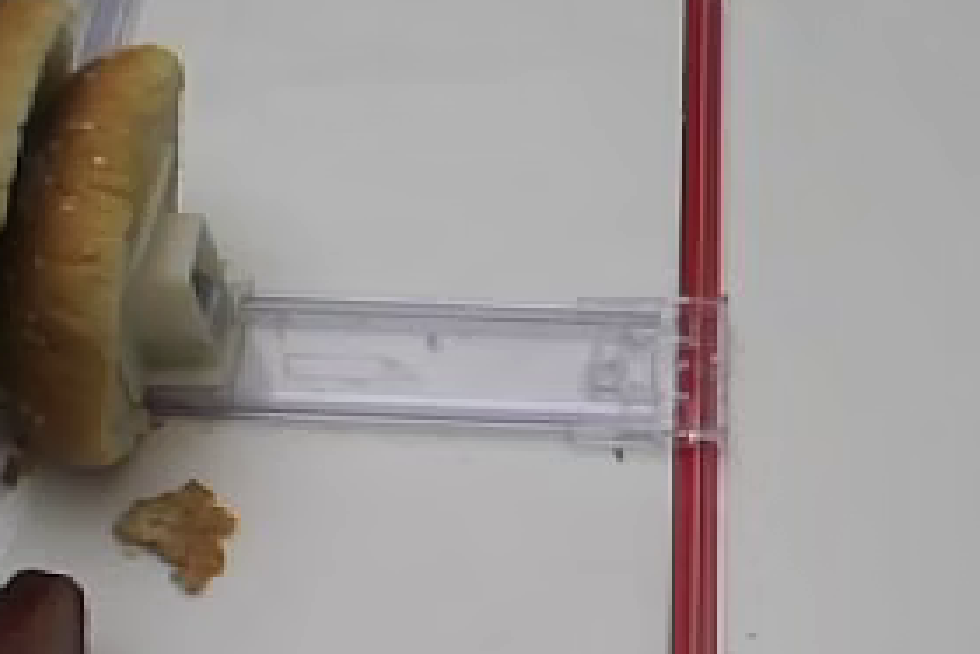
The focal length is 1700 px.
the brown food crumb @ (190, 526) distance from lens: 37.8 cm
